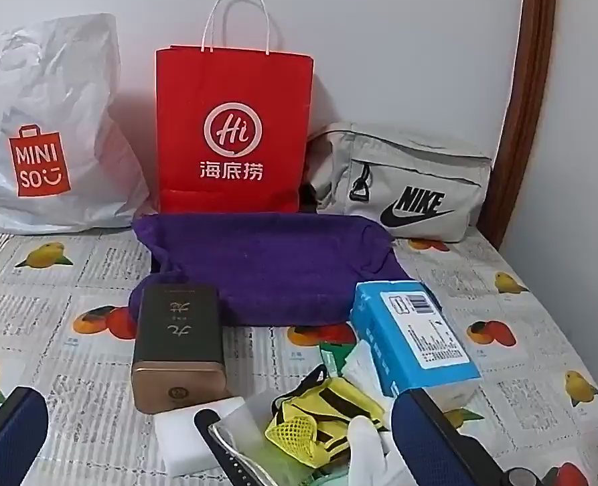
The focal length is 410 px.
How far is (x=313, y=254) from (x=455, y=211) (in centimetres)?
29.2

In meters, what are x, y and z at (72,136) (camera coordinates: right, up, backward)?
(-0.288, 0.145, -0.466)

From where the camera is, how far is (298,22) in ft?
2.123

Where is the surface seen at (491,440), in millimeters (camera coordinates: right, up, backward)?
(213, -199, -366)

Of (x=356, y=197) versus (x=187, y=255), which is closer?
(x=187, y=255)

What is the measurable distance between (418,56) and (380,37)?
8.8 centimetres

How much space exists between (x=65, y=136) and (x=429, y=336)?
0.502m

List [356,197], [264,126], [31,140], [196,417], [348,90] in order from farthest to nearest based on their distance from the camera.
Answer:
[348,90] → [356,197] → [264,126] → [31,140] → [196,417]

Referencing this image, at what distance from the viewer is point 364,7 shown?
0.656 m

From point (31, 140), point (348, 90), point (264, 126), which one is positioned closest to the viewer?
point (31, 140)

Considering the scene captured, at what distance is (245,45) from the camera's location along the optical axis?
64.8 centimetres

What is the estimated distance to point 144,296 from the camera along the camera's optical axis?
38.9 cm

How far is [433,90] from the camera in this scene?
76.0 centimetres

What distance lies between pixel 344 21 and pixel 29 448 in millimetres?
755

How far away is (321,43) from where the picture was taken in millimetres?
674

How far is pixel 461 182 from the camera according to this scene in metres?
0.707

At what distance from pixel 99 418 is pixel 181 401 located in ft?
0.263

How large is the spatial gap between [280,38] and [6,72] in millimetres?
446

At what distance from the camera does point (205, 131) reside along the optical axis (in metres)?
0.588

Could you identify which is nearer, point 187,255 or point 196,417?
point 196,417

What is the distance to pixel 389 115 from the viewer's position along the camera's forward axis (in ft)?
2.523

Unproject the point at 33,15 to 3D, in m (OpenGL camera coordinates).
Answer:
(-0.430, 0.410, -0.519)
